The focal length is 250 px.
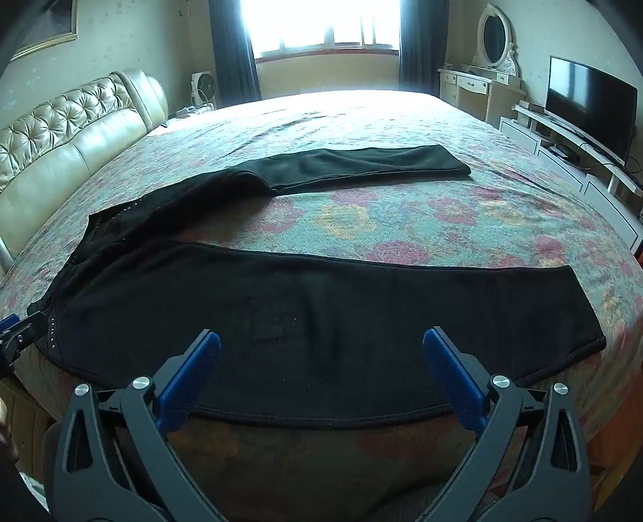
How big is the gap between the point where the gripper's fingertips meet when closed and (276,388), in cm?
8.0

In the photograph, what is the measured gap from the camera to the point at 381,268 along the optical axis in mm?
242

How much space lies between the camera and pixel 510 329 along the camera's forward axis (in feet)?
0.58

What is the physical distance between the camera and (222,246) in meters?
0.29

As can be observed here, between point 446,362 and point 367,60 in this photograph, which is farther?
point 367,60

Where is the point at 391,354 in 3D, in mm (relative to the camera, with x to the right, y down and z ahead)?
(54, 75, 180)

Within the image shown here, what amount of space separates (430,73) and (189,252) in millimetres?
3285

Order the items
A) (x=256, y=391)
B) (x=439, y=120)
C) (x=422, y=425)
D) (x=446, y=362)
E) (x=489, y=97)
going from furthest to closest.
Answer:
(x=489, y=97) → (x=439, y=120) → (x=256, y=391) → (x=422, y=425) → (x=446, y=362)

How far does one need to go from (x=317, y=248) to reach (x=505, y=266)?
226 mm

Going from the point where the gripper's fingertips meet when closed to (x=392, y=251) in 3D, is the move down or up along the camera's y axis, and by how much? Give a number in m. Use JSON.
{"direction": "up", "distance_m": 0.045}

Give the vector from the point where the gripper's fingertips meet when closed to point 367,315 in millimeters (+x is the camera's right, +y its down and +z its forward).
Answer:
(37, 11, 78)

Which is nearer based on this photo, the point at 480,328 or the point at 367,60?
the point at 480,328

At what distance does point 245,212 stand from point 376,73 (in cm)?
313.4

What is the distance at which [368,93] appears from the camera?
1154 millimetres

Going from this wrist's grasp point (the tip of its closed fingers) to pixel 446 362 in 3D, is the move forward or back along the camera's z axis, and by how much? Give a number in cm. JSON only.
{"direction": "back", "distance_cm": 4.3}

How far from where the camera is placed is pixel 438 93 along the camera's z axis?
7.596ft

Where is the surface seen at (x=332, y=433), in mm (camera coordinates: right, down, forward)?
(7, 122, 143)

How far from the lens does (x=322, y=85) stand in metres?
2.52

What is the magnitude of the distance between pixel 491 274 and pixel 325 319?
186 mm

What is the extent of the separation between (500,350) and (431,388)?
0.08 metres

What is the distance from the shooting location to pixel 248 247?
11.16 inches

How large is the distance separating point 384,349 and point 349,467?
0.319 ft

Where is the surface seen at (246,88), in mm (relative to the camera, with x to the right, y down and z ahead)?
(-924, -2074, 2368)

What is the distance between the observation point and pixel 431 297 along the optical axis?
0.702 ft

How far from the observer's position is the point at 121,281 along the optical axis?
249 mm

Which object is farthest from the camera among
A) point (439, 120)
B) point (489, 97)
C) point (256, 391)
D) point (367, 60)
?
point (367, 60)

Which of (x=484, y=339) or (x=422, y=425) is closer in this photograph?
(x=422, y=425)
